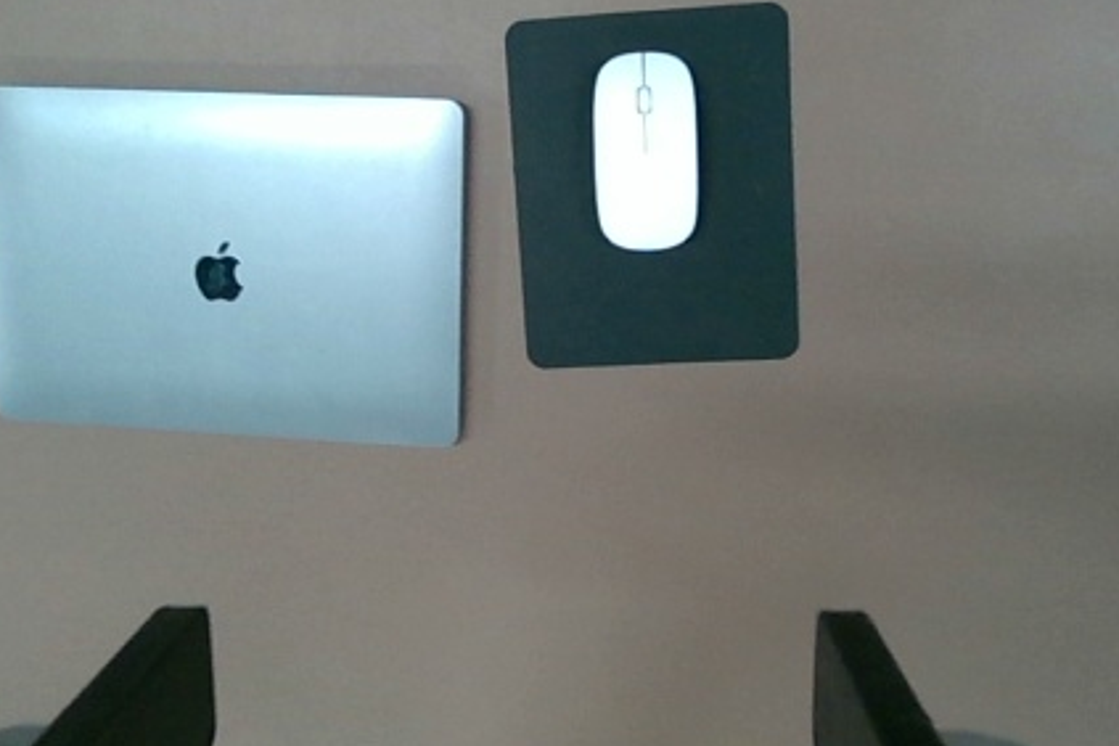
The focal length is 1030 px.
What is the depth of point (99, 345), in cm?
64.3
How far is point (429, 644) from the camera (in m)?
0.66
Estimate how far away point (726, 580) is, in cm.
64.1
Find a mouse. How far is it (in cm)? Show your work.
Pixel: (641, 93)
Opposite edges: (645, 51), (645, 249)
Size in the image = 249 - 51 = 198 px
True size ~ 11.3 cm
Distance from the camera = focal length * true size / size in the image = 1030 * 11.3 / 198 = 58.8 cm
